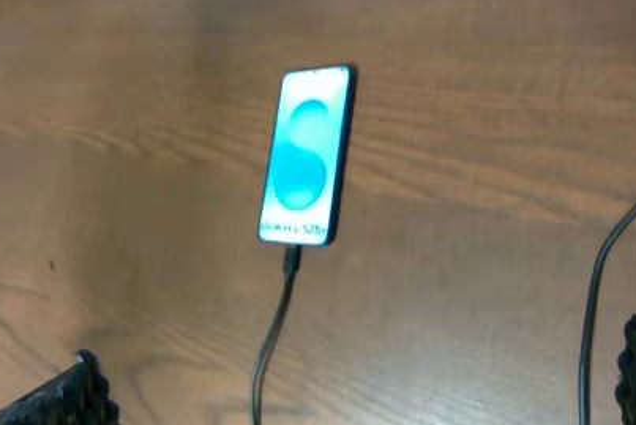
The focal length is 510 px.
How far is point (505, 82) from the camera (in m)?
0.383
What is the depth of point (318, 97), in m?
0.452
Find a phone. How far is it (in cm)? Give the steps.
Pixel: (302, 190)
Edge pixels: (295, 244), (318, 68)
Size in the image = √((318 − 295)² + (244 − 68)²) = 177 px
Physical size ≈ 15.7 cm
Distance from the camera = focal length × physical size ÷ size in the image = 510 × 15.7 ÷ 177 = 45.2 cm
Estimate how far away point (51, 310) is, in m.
0.581
